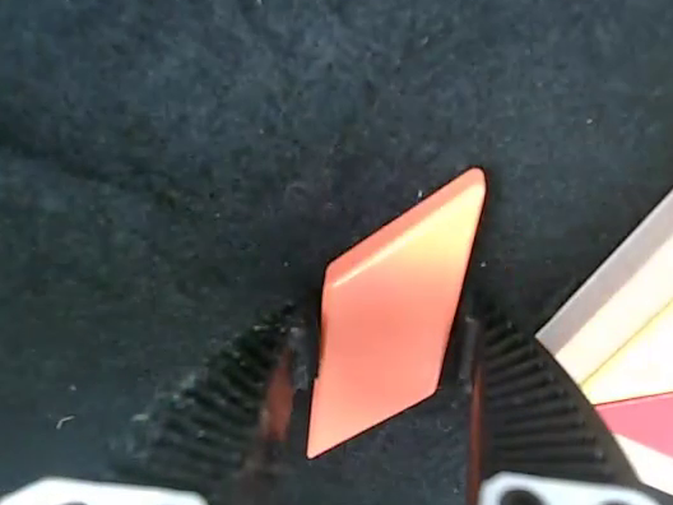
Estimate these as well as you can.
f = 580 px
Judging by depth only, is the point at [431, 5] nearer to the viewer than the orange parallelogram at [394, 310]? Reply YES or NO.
YES
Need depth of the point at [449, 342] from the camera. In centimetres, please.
about 12.2 centimetres
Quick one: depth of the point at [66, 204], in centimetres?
about 10.8 centimetres
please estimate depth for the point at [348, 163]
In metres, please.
about 0.103 metres
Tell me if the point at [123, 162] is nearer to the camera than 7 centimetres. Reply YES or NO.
NO
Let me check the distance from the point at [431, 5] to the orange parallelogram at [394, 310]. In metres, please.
about 0.056 metres
